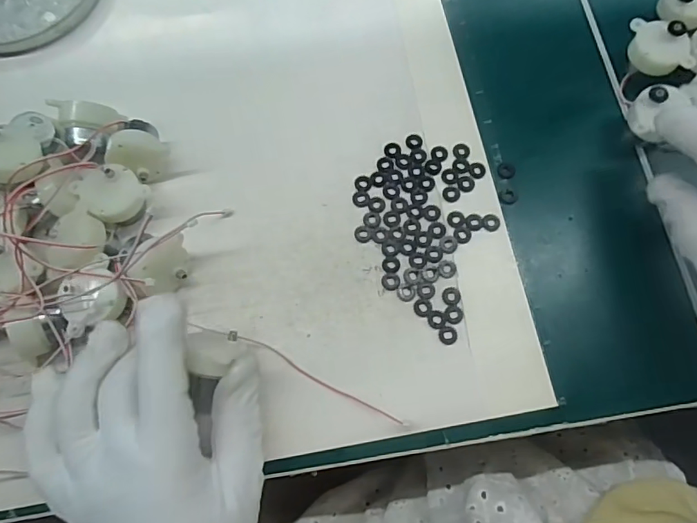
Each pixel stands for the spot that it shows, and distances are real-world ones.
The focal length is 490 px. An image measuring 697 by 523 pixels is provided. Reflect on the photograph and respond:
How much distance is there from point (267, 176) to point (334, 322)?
0.10 m

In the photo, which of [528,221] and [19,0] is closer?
[528,221]

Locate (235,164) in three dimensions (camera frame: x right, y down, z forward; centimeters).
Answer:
(-7.3, -6.2, 31.7)

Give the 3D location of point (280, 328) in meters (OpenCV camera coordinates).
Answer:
(-0.038, 0.038, 0.280)

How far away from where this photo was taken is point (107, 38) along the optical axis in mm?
338

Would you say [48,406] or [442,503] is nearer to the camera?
[48,406]

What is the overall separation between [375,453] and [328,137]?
0.19 metres

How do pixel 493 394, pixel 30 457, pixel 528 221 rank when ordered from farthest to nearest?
pixel 528 221
pixel 493 394
pixel 30 457

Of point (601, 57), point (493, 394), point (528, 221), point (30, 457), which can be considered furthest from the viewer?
point (601, 57)

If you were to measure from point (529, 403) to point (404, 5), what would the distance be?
0.894ft

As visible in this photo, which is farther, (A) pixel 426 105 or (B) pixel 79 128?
(A) pixel 426 105

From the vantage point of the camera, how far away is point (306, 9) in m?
0.35

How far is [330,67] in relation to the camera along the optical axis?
1.096 ft

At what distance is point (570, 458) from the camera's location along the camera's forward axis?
0.41 metres

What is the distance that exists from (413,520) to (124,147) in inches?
12.98

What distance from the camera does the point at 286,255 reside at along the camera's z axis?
0.970ft

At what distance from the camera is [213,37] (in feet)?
1.11

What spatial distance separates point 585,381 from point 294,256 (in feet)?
0.59

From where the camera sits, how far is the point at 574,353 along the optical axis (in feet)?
0.91

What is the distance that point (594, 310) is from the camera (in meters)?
0.29

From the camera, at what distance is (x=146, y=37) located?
33.9 centimetres

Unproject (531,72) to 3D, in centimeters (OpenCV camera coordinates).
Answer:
(12.3, -12.7, 33.2)

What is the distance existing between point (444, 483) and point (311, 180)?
247mm
